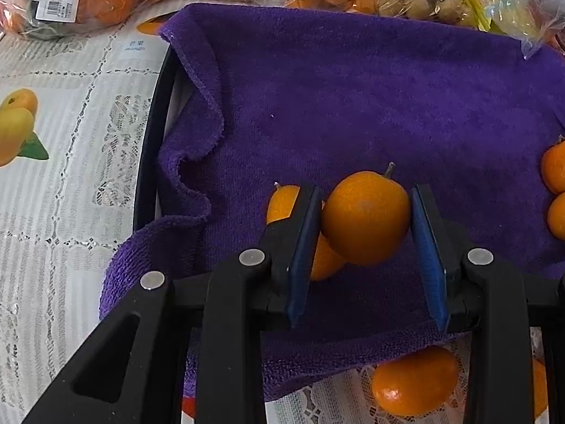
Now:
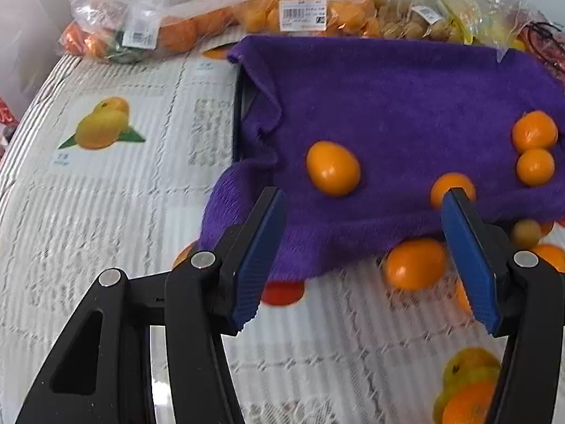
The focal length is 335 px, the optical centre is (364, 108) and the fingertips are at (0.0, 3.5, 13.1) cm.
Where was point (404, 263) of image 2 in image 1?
[399, 382]
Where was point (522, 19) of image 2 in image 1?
out of view
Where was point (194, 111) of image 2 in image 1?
[111, 114]
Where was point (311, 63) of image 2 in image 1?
[276, 44]
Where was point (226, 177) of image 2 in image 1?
[125, 250]
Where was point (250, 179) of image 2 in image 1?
[164, 248]
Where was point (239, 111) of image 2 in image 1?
[161, 123]
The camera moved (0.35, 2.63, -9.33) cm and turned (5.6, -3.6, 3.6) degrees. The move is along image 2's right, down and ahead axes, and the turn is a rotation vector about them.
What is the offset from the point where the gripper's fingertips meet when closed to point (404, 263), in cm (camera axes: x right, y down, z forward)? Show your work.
Match in image 1: (399, 382)
Lens distortion: too large to triangulate
Depth ≈ 17.3 cm
Right of the camera ≈ 2.3 cm
Down from the camera ≈ 8.7 cm
Offset = (right, down, depth) - fingertips = (2.3, 8.7, 17.3) - (0.0, 3.5, 13.1) = (2.3, 5.2, 4.2) cm
Would the fingertips close on that exact spot? no
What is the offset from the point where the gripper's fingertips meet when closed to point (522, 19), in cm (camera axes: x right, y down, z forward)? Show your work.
Match in image 1: out of view, so can't triangulate
Depth ≈ 30.1 cm
Right of the camera ≈ 15.8 cm
Down from the camera ≈ -8.9 cm
Offset = (right, down, depth) - fingertips = (15.8, -8.9, 30.1) - (0.0, 3.5, 13.1) = (15.8, -12.4, 17.0) cm
Would the fingertips close on that exact spot? no
